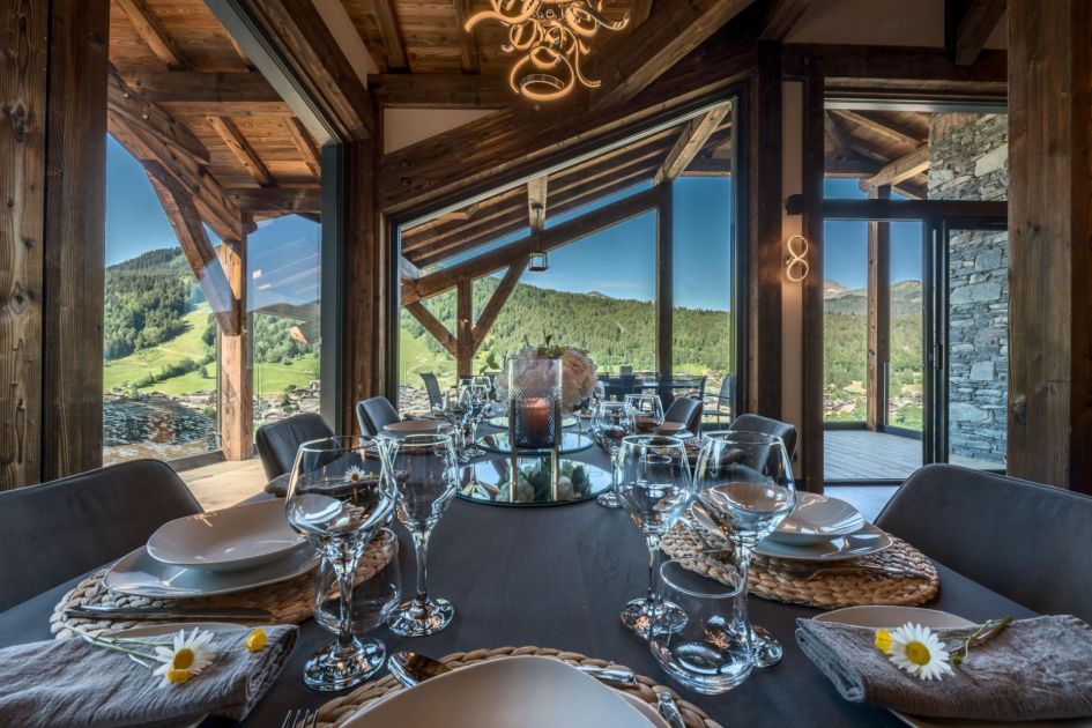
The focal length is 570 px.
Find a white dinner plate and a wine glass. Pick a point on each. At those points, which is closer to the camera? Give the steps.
White dinner plate: at (200, 580), depth ≈ 61.6 cm
Wine glass: at (341, 534), depth ≈ 53.3 cm
Comparison: 53.3 < 61.6
Closer to the camera: wine glass
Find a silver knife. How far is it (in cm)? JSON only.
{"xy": [164, 614], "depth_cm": 55.8}
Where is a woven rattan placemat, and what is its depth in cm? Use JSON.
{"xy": [260, 598], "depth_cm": 60.6}
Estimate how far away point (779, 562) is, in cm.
68.8
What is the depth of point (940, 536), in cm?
83.7
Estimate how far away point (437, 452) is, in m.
0.63
